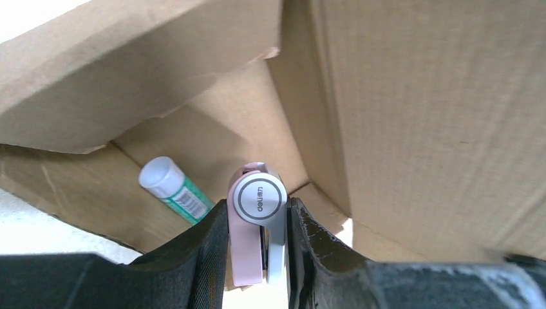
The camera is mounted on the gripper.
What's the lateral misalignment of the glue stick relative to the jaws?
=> left 53 mm
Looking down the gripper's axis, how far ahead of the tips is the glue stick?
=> 8 mm
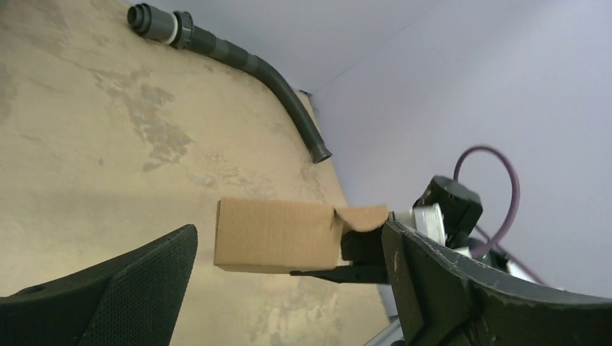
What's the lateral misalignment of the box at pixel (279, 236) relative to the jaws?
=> left 16 mm
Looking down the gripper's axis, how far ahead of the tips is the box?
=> 44 mm
